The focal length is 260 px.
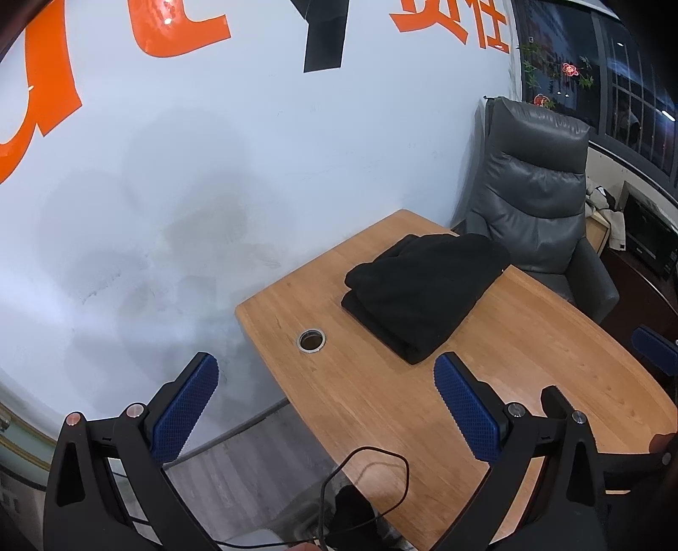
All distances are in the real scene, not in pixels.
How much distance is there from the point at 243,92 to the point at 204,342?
72.7cm

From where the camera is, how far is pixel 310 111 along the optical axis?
56.9cm

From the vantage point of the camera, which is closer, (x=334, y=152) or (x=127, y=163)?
(x=127, y=163)

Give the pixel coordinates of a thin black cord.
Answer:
(408,474)

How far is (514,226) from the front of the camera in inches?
39.89

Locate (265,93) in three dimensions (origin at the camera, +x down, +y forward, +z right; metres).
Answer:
(-0.432, 0.480, -0.145)

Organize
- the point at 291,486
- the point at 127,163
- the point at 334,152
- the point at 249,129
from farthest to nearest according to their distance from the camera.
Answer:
the point at 291,486 → the point at 334,152 → the point at 249,129 → the point at 127,163

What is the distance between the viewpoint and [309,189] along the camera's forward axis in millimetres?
701

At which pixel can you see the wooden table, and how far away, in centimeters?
(381,407), 45.7 centimeters

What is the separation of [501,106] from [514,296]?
0.878 metres

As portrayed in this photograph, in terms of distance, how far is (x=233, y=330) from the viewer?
806 millimetres

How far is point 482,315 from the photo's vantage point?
0.557 m

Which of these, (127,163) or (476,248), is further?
(476,248)

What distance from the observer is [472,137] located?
1040 mm

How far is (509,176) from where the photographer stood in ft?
3.023

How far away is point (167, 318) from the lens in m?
0.631

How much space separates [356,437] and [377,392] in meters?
0.103

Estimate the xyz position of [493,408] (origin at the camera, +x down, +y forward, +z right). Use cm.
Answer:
(4.3, 6.5, 5.5)

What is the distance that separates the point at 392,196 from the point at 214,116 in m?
0.680

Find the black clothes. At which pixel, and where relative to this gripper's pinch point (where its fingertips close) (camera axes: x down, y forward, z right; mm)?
[423, 292], offset (-4, 398, 205)
